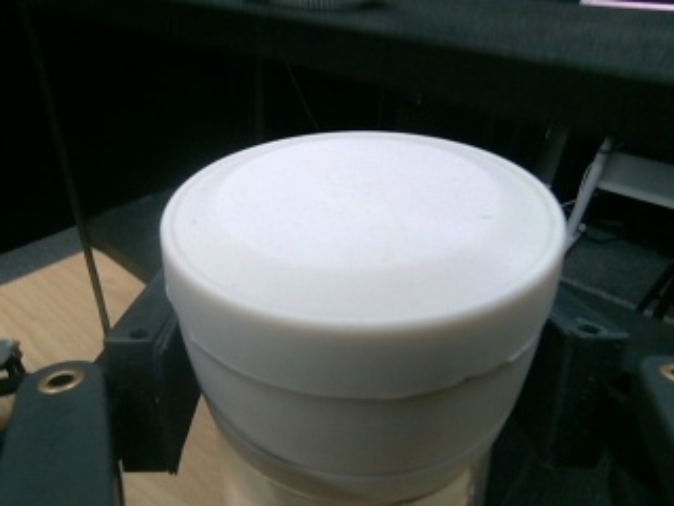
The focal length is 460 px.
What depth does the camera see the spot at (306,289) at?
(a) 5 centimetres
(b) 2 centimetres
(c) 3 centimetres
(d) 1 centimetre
a
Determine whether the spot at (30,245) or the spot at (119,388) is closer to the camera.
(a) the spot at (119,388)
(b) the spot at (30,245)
a
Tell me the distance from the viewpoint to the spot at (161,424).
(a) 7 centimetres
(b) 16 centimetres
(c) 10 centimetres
a
